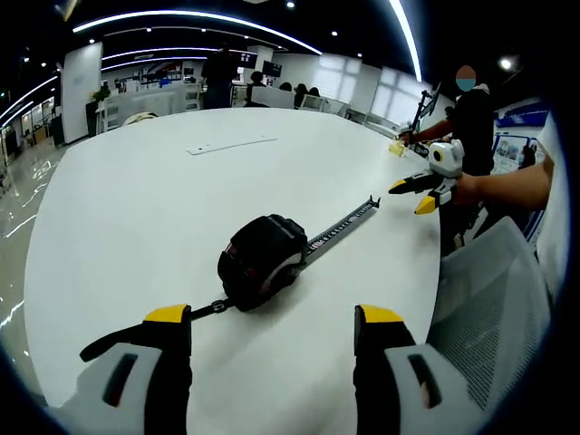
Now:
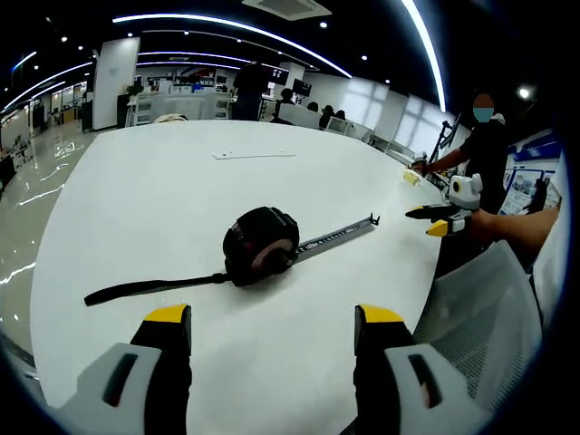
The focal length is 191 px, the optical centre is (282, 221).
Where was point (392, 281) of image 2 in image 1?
[404, 269]
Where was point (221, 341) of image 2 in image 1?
[241, 379]
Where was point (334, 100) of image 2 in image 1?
[306, 78]
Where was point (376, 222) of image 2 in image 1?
[377, 204]
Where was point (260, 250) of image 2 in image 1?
[268, 275]
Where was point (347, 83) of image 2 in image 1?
[318, 60]
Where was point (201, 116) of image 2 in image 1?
[172, 110]
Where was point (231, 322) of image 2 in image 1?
[246, 355]
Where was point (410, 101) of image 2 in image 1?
[385, 73]
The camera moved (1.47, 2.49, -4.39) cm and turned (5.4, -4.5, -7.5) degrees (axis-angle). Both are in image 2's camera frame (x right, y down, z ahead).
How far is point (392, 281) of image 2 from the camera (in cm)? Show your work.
Match in image 1: (404, 269)
Lens distortion: too large to triangulate
Depth by eye ≈ 27.6 cm
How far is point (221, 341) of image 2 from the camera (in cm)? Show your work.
Match in image 1: (241, 379)
Lens distortion: too large to triangulate
Depth by eye ≈ 15.4 cm
